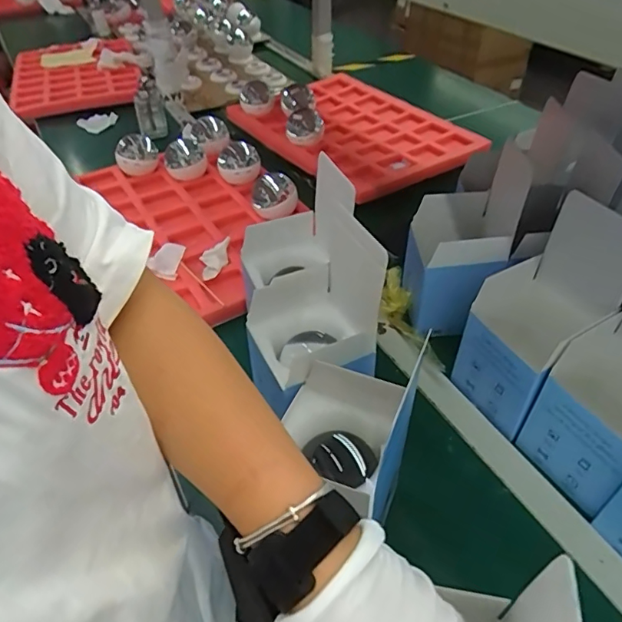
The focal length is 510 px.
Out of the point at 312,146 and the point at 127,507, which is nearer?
the point at 127,507

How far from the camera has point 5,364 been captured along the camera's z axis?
18.6cm

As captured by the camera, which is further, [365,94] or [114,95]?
[114,95]

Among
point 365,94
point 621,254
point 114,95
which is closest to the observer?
point 621,254

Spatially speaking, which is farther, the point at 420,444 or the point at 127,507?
the point at 420,444

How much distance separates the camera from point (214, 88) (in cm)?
137.7

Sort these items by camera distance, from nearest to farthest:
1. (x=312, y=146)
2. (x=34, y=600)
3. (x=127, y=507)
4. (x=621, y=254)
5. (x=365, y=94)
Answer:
(x=34, y=600)
(x=127, y=507)
(x=621, y=254)
(x=312, y=146)
(x=365, y=94)

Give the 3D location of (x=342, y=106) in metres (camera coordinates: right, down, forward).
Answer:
(0.074, -0.490, 1.225)

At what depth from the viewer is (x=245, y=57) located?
1.49 meters

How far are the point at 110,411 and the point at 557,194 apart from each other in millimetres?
652

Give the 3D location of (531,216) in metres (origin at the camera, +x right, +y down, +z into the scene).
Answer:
(0.311, -0.133, 0.724)

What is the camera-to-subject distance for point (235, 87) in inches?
52.64

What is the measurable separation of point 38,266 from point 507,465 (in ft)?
1.68

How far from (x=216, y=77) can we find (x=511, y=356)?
1.20 meters

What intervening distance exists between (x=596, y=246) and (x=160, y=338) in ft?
1.43

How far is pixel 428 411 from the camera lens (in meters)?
0.61

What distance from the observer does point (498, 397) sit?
57.7 cm

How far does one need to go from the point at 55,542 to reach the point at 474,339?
46.9 cm

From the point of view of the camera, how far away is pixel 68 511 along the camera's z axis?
0.749 ft

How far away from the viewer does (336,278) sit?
1.838 ft

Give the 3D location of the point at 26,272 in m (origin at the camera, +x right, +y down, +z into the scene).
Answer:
(-0.107, -0.015, 0.192)

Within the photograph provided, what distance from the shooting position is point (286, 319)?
558 mm

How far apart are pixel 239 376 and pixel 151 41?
1146 millimetres
